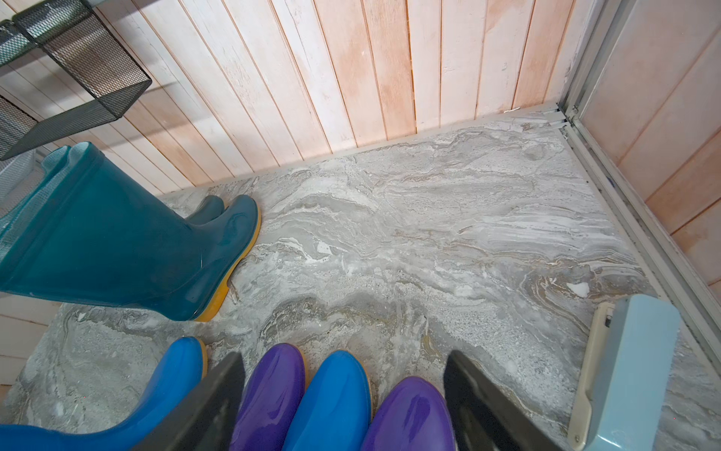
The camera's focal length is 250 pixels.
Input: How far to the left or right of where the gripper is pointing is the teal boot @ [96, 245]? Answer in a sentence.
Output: For the fingers to line up with the teal boot @ [96, 245], the hand should shift 29.7 cm to the left.
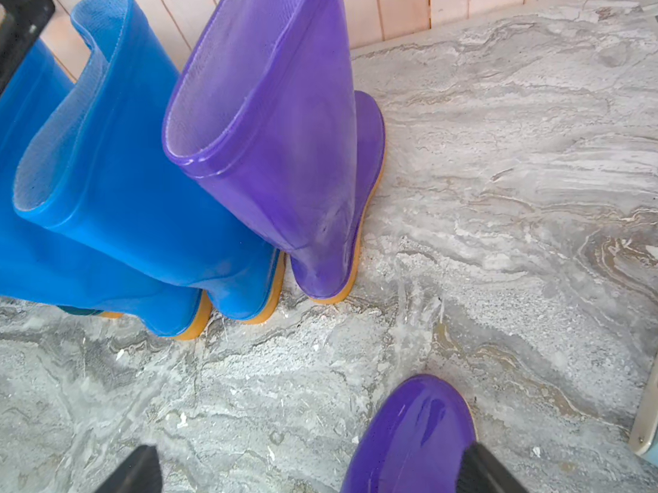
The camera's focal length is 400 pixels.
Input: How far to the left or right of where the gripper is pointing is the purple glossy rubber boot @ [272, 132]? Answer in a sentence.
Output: For the fingers to line up with the purple glossy rubber boot @ [272, 132], the hand should shift 2.2 cm to the left.
